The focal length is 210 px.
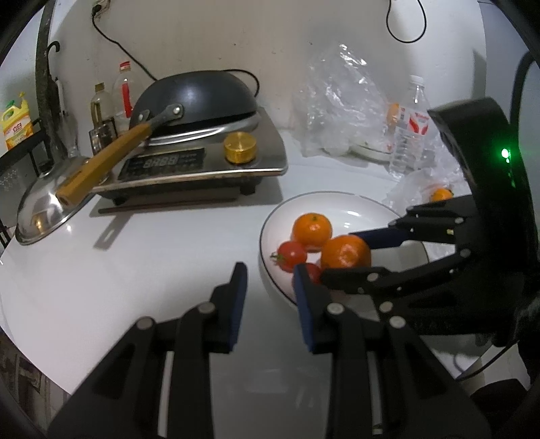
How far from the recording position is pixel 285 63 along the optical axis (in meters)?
0.490

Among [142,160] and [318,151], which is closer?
[142,160]

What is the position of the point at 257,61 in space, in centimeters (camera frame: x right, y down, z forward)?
(-3.1, -46.2, 48.3)

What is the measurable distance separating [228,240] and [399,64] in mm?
793

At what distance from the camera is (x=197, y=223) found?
0.254 metres

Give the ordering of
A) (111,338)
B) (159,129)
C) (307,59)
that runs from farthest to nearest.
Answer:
(307,59) → (159,129) → (111,338)

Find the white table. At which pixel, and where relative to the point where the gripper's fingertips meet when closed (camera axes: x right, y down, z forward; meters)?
[135,253], offset (-0.158, 0.007, 0.077)

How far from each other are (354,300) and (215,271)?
0.443 feet

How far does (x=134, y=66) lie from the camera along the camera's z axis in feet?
1.386

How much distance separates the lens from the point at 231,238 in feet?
0.766

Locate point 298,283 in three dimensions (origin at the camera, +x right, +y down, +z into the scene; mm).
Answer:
(15, 33, 101)

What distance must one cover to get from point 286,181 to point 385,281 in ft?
0.853

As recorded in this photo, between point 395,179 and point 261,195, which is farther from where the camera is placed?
point 395,179

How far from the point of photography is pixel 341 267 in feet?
0.500

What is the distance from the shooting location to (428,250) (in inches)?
7.78

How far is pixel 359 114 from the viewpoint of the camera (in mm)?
316

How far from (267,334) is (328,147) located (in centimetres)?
39.7

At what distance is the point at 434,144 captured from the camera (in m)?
0.292
